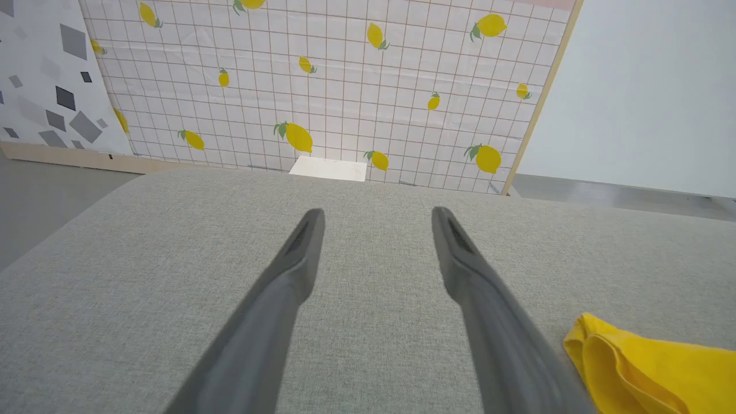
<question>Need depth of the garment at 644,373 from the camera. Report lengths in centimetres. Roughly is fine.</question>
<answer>15 centimetres, roughly.</answer>
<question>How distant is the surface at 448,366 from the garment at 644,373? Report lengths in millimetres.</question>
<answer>Straight line: 110 millimetres.</answer>
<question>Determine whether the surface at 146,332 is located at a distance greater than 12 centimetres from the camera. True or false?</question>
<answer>True</answer>
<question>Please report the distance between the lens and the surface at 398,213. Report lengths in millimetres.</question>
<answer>It's 329 millimetres away.</answer>
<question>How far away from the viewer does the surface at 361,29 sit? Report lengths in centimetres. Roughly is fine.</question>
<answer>It's about 70 centimetres away.</answer>
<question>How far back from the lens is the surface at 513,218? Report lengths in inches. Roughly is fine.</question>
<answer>About 13 inches from the camera.</answer>
